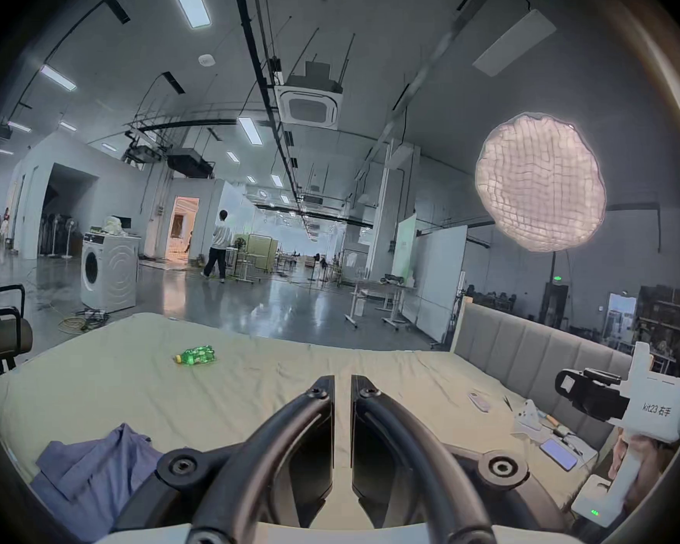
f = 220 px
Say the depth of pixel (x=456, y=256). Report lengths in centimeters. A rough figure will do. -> Around 292cm.
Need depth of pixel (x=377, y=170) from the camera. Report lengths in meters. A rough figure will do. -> Around 7.02m.
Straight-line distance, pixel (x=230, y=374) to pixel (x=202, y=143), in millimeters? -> Around 7966mm.
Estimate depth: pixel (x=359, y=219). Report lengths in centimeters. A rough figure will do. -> Around 774cm.
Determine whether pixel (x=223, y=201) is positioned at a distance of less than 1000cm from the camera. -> Yes.
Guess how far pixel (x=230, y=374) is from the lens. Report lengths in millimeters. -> Around 669mm.
